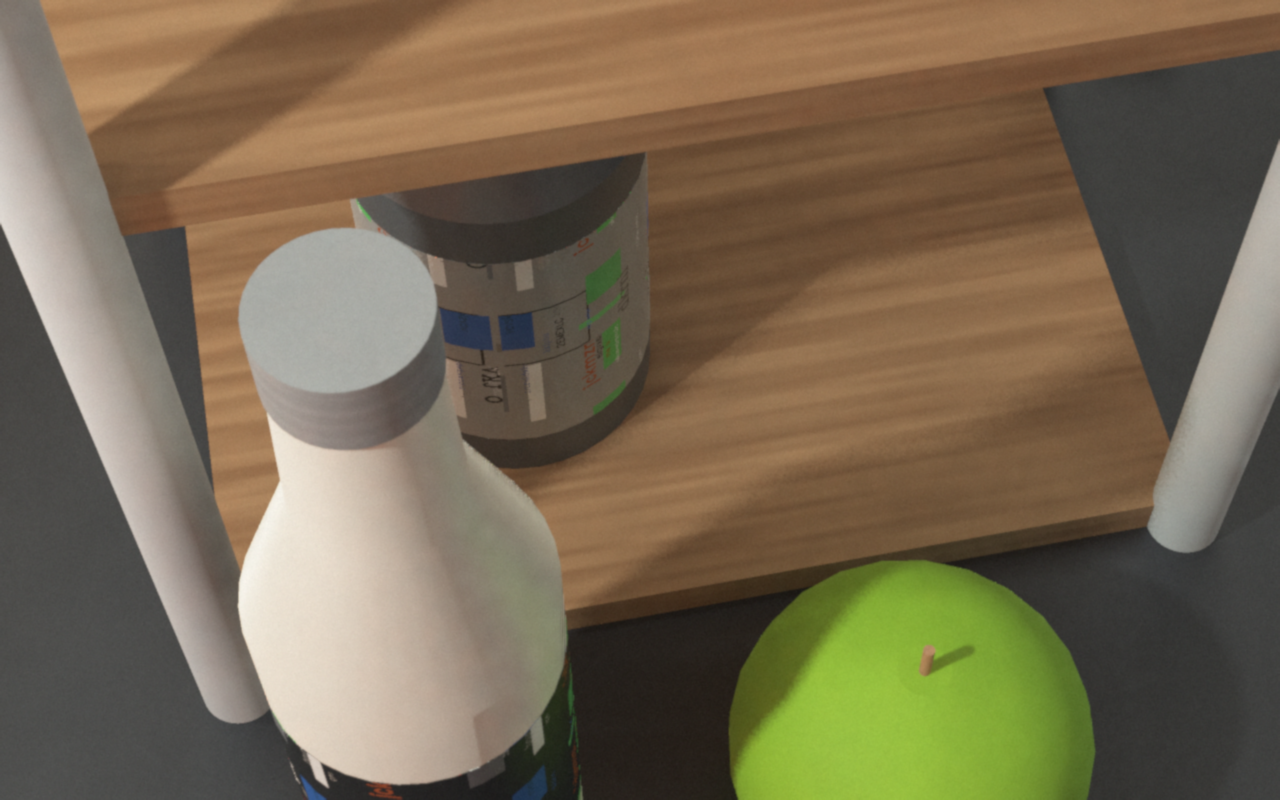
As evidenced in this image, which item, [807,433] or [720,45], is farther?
[807,433]

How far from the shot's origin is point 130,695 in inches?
22.46

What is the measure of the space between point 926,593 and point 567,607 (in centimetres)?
10.4

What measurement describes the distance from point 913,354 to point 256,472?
0.172m

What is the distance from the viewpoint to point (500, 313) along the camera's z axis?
20.80 inches

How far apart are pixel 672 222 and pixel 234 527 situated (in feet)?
0.474

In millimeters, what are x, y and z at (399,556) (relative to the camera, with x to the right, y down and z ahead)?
(-40, 26, 388)

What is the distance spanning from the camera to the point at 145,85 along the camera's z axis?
0.414 meters

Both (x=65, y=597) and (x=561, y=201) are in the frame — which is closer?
(x=561, y=201)

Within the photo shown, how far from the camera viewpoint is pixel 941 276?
2.029ft

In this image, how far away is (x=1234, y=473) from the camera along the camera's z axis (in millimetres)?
555

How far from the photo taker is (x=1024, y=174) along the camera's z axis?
636 mm

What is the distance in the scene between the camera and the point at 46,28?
14.21 inches

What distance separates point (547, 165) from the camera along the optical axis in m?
0.416

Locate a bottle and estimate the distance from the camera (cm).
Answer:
(394, 550), 38.6 cm

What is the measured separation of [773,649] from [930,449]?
4.07 inches

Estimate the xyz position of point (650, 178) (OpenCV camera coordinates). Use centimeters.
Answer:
(0.3, -6.1, 63.7)

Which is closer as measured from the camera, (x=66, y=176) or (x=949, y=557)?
(x=66, y=176)
